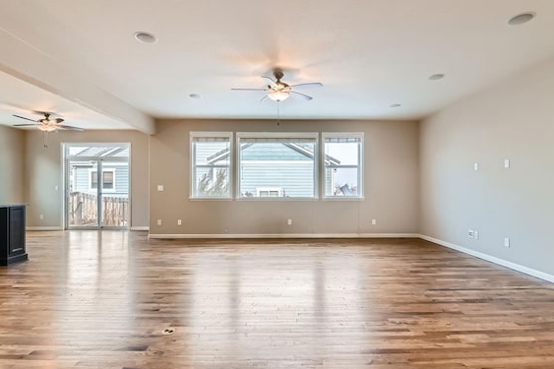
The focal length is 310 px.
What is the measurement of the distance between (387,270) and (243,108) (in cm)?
402

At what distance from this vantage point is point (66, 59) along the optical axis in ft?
12.4

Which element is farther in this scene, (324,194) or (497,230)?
(324,194)

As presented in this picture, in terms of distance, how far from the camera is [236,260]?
483 centimetres

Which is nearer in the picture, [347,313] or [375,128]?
[347,313]

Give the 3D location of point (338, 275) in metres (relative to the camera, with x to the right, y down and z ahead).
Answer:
(0.80, 1.19, 3.98)

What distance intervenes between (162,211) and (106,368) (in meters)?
5.52

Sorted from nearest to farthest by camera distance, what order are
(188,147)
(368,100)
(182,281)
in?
(182,281) < (368,100) < (188,147)

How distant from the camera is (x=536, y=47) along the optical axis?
3490 millimetres

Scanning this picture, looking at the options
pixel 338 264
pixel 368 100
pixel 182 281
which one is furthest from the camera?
pixel 368 100

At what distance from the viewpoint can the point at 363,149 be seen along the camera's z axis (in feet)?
23.8

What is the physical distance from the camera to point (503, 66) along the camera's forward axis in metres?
4.04

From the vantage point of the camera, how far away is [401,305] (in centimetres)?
292

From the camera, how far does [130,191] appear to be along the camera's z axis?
27.7ft

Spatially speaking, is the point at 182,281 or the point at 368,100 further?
the point at 368,100

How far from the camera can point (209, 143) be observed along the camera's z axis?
7.26 meters

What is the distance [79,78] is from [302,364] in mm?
4538

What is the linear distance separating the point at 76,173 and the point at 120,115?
4.37 meters

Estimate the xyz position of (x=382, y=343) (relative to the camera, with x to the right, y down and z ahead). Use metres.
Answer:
(0.76, 1.15, 2.19)

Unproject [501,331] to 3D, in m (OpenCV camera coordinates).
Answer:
(1.76, 1.15, 2.37)

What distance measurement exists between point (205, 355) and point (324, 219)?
5390 mm

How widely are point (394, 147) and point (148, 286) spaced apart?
6046mm

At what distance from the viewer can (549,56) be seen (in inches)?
147
